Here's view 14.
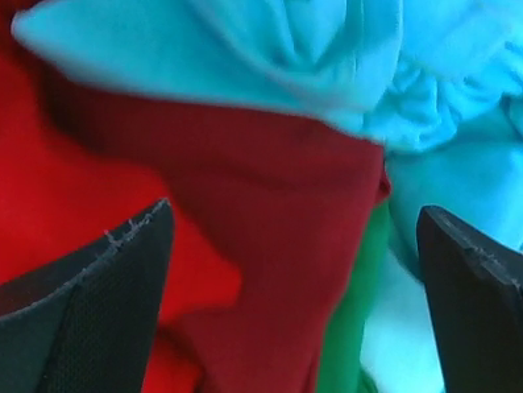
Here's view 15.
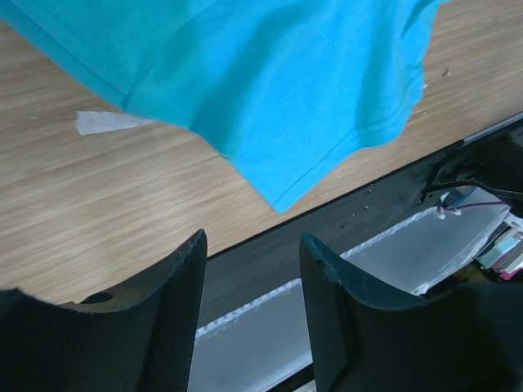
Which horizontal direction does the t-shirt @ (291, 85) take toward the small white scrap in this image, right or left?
left

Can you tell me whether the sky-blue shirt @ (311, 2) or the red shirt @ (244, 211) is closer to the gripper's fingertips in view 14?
red shirt

